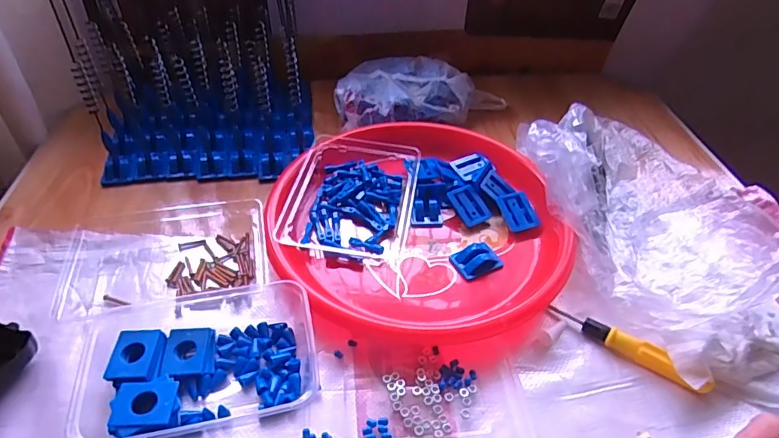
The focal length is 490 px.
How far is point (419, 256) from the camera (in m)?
0.48
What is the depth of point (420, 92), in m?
0.63
